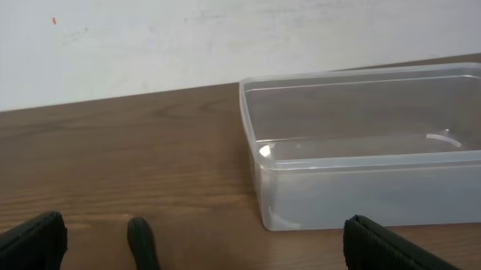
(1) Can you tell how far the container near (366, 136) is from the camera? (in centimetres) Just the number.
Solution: 41.0
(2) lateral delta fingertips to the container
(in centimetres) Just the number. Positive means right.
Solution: +23.3
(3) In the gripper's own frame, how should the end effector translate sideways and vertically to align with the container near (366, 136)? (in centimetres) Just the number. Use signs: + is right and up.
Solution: (+23.3, -11.9)
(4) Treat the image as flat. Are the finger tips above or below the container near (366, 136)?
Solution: below
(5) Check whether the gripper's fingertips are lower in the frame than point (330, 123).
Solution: yes
